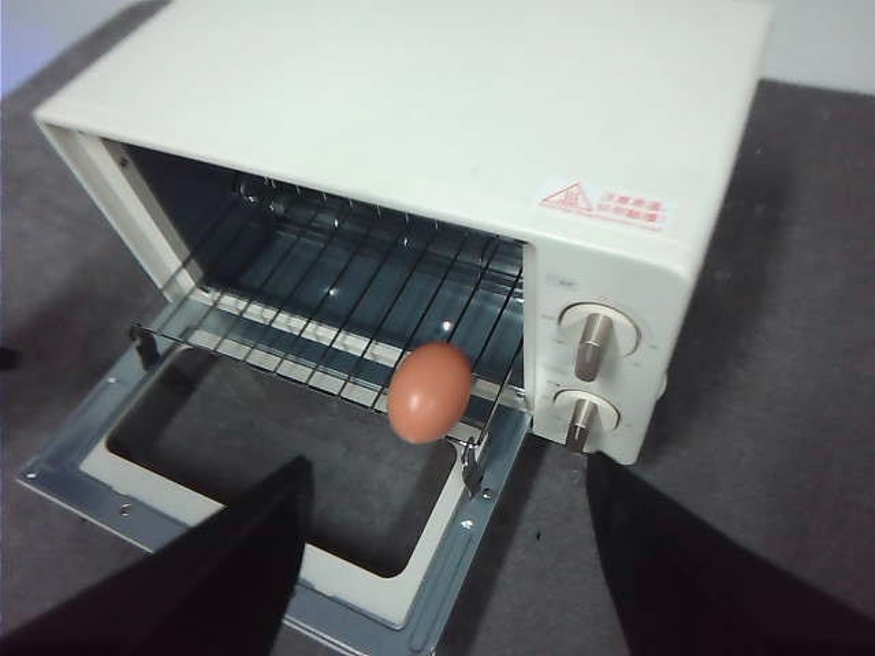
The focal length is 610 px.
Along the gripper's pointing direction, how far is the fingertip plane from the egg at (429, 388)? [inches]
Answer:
6.5 inches
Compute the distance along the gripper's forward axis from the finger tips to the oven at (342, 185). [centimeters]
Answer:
18.0 centimeters
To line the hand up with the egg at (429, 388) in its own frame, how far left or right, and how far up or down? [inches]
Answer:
0.4 inches to the left and 2.6 inches down
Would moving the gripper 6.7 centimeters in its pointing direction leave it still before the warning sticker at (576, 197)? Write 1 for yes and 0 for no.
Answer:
1
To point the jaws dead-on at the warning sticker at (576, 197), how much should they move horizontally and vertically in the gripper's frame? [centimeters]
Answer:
5.3 centimeters to the right and 2.9 centimeters up
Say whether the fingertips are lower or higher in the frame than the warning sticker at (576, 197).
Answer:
lower
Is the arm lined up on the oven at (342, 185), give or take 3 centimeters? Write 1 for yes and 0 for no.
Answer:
0
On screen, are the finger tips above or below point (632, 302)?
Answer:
below
